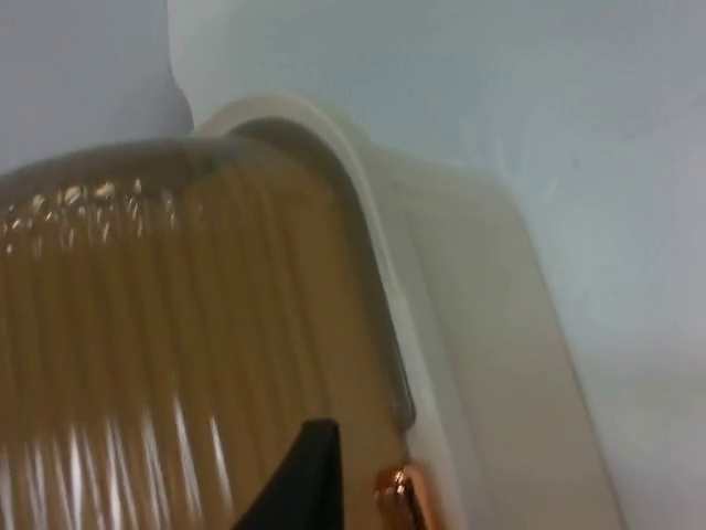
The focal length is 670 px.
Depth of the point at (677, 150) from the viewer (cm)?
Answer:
28.4
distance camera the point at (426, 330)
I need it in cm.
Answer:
21.7
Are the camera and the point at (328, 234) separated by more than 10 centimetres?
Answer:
Yes.
